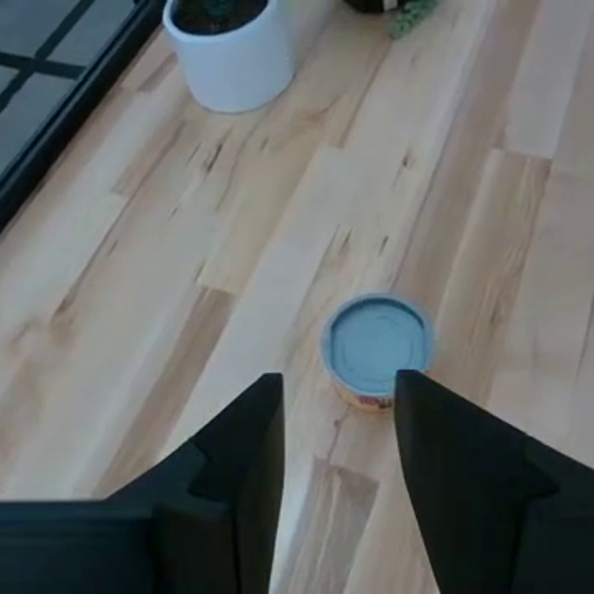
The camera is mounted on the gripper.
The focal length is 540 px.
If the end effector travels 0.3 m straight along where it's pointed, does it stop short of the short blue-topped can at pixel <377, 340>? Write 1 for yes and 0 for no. 0
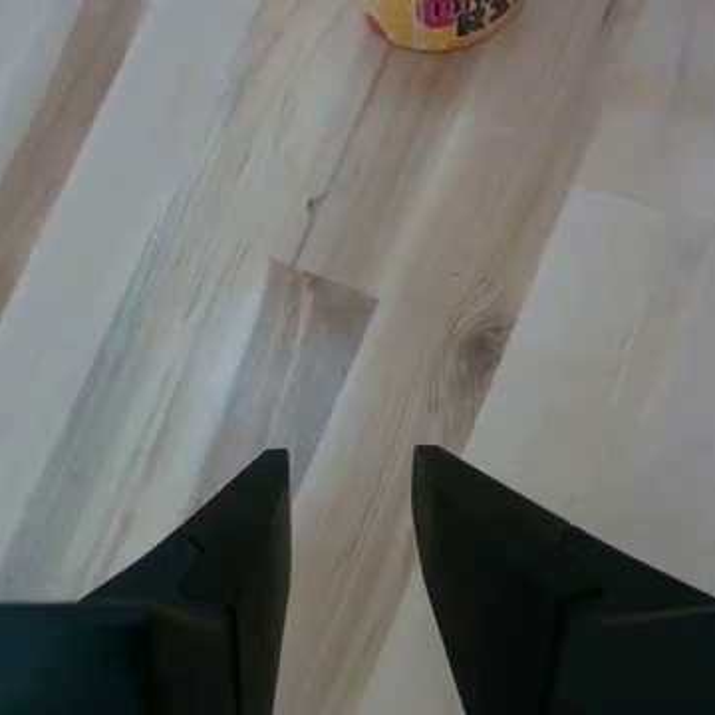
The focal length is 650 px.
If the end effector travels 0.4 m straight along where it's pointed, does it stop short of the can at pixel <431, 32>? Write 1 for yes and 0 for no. 0
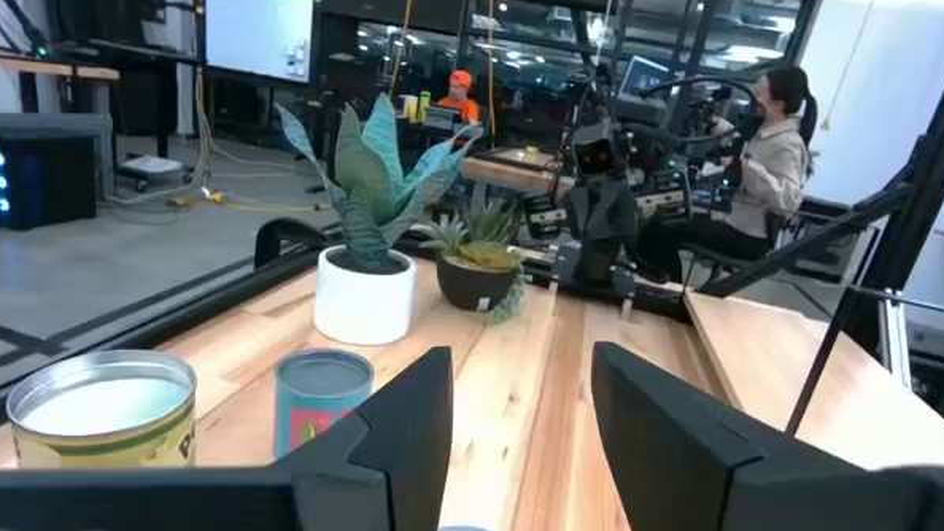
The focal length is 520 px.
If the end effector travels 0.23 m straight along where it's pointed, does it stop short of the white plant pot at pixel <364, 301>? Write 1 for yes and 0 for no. 1
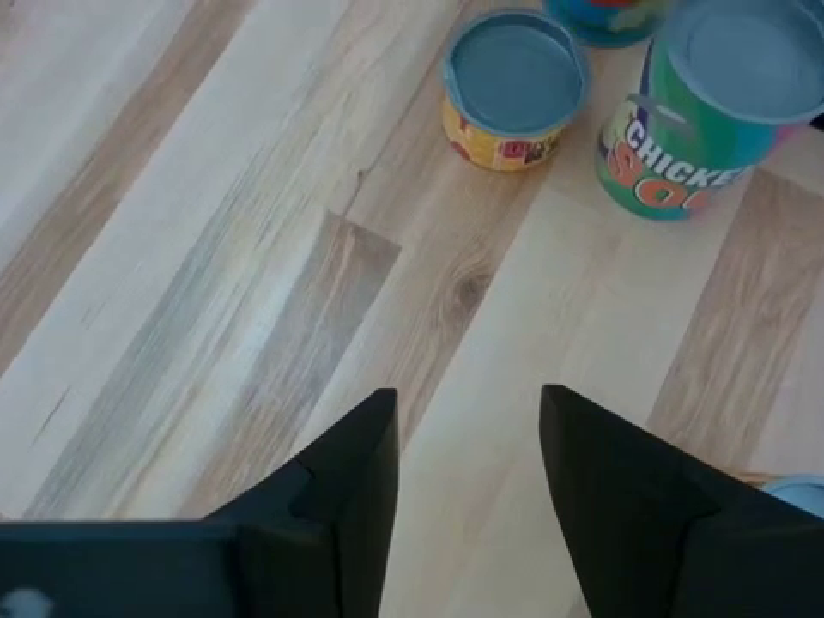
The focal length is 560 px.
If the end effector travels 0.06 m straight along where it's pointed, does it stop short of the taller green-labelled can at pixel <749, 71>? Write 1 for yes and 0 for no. 1
